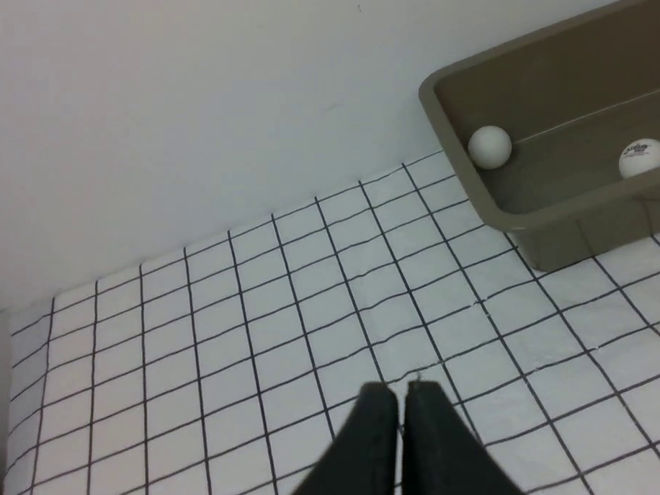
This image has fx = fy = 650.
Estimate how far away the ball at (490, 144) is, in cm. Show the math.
Real size ≈ 3.9 cm
Endpoints: (490, 126), (490, 169)
Size in the image = 169 − 126 = 43 px
Distance from the camera = focal length × real size / size in the image = 650 × 3.9 / 43 = 59.0 cm
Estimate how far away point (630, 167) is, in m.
0.533
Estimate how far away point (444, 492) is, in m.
0.080
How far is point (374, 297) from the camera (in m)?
0.553
